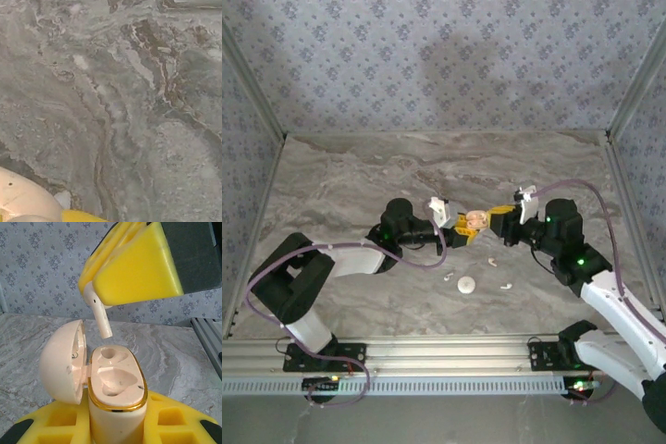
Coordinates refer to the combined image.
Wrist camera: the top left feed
[request] camera to the surface at x=65, y=36 distance pls
[mm] A rough figure will do. Reply in plain English.
[reply] The camera is separated from the surface at x=65, y=36 by 515 millimetres.
[request] Find the depth of the surface at x=24, y=154. [mm] A rough figure will do. Reply in plain English.
[reply] In camera coordinates, the surface at x=24, y=154 has a depth of 410 millimetres.
[request] What's the camera's distance to the surface at x=87, y=16 in mm? A rough figure will do. Reply in plain English.
[reply] Measured from the camera, the surface at x=87, y=16 is 531 millimetres away.
[request] Between the surface at x=203, y=134 and the surface at x=71, y=78, which is at greater depth? Reply in plain English.
[reply] Depth comparison of the surface at x=203, y=134 and the surface at x=71, y=78: the farther is the surface at x=71, y=78.
[request] So how far away from us is the surface at x=68, y=107 in this picture in mm? A rough figure will do. Reply in plain English.
[reply] Looking through the camera, the surface at x=68, y=107 is about 437 millimetres away.
[request] Guess how far the surface at x=116, y=103 is from the lens. [mm] A rough figure will do. Reply in plain English.
[reply] The distance from the camera to the surface at x=116, y=103 is 425 millimetres.
